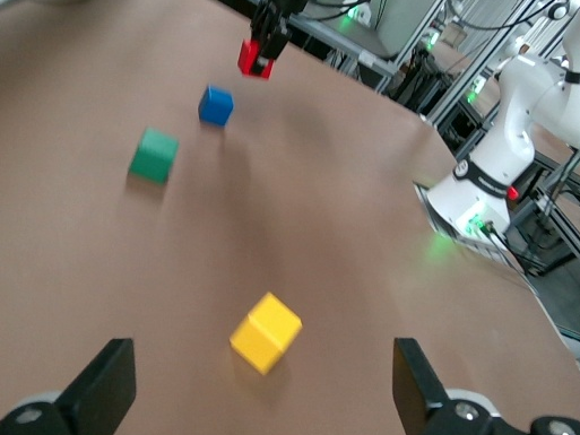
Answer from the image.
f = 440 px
Suppose you list the objects from nearest to farthest relative to the camera. Is the block seen at (270,328) listed earlier than the blue cube seen at (217,103)? -> Yes
Taking image rows numbered from the top, is the row of the blue cube seen at (217,103) minus the row of the block seen at (270,328) negative or positive? -> Negative
If both were the same real size, which would look smaller in the photo: the blue cube seen at (217,103) or the block seen at (270,328)? -> The blue cube
